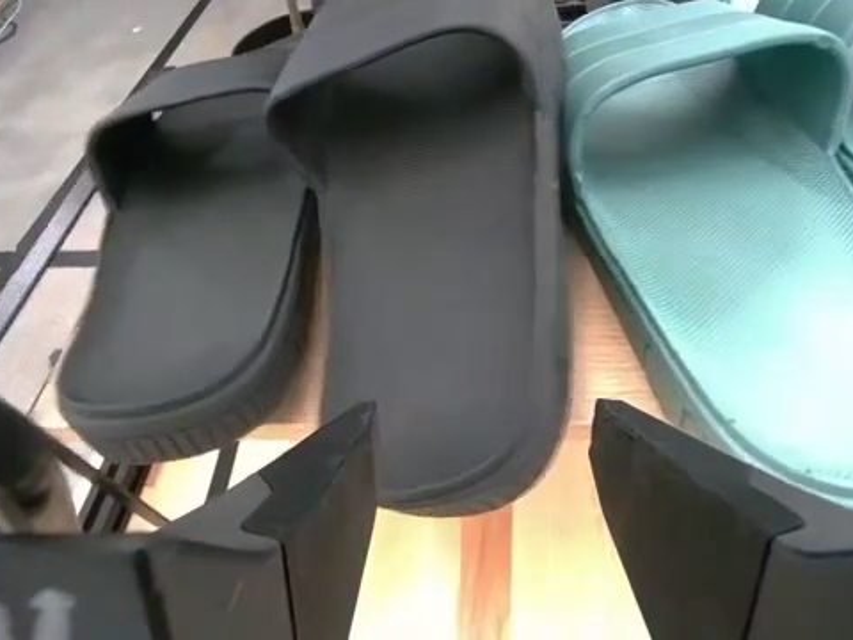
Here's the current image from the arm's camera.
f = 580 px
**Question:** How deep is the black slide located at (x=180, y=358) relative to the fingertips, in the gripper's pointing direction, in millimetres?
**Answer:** 73 millimetres

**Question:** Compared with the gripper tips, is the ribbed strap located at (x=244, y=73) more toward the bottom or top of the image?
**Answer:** Top

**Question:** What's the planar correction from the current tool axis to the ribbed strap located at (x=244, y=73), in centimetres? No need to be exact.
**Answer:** Left: 9 centimetres; up: 7 centimetres

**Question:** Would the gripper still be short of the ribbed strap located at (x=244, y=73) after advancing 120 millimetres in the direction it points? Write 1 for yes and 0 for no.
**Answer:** 1

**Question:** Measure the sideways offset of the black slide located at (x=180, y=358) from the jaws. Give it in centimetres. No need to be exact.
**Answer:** Left: 9 centimetres

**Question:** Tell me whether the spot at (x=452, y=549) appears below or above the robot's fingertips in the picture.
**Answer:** Below

